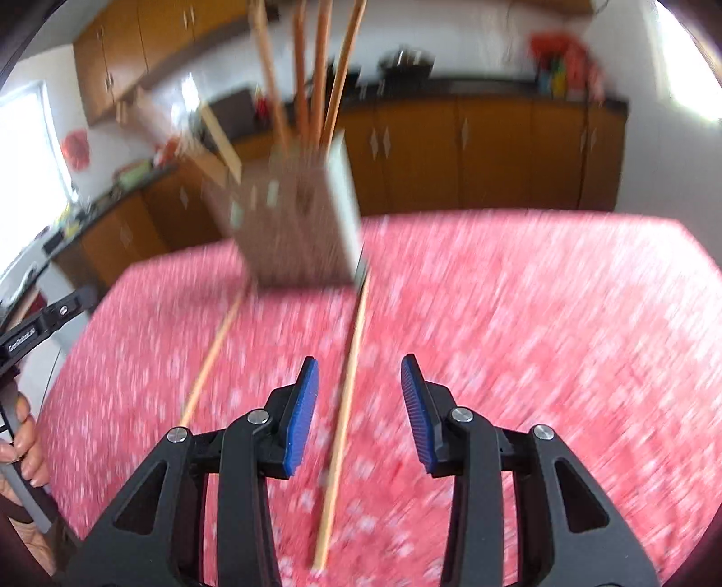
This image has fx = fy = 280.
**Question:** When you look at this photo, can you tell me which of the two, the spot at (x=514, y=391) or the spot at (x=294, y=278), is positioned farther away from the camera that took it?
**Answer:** The spot at (x=294, y=278).

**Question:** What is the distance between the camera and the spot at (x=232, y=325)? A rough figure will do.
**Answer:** 27 cm.

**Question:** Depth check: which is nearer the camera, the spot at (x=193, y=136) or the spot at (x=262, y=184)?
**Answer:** The spot at (x=262, y=184).

